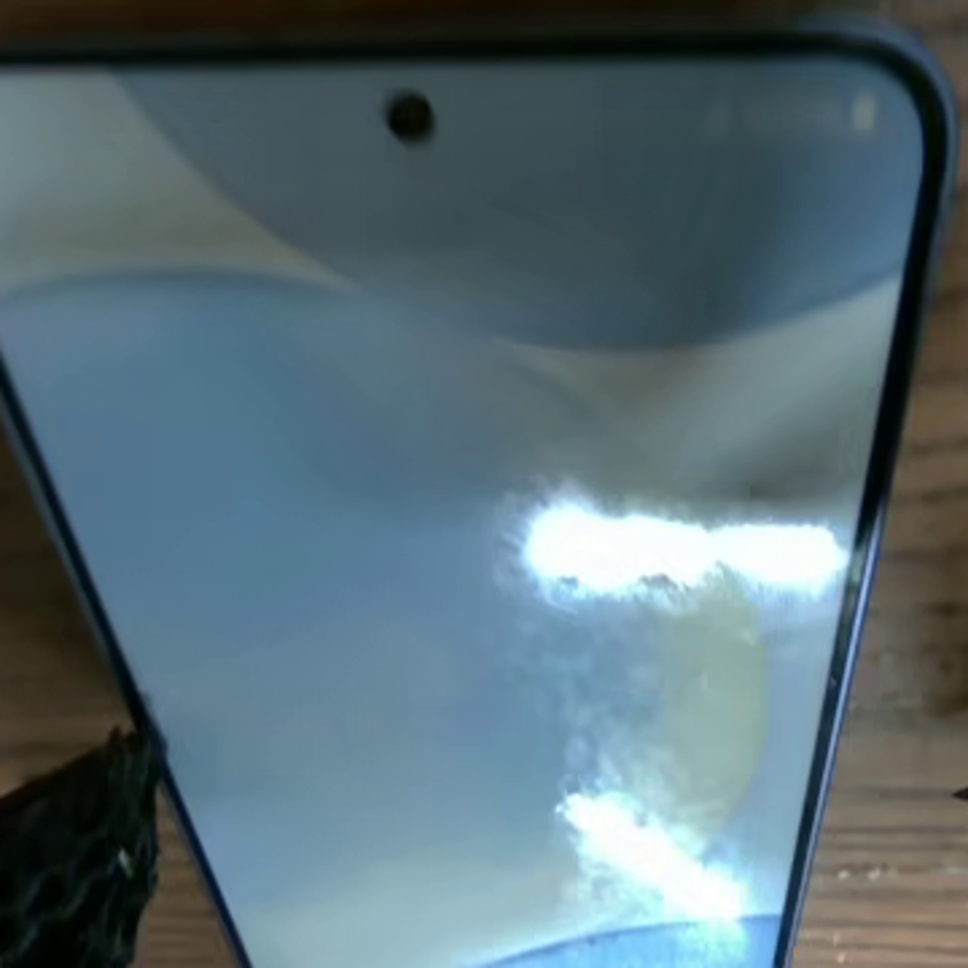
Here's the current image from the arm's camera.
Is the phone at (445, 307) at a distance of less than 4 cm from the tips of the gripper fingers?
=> no
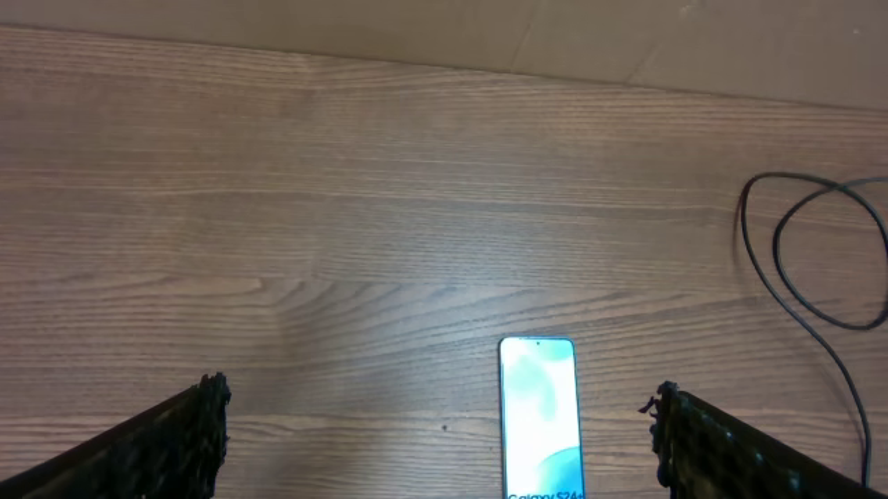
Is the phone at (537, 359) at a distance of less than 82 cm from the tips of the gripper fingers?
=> yes
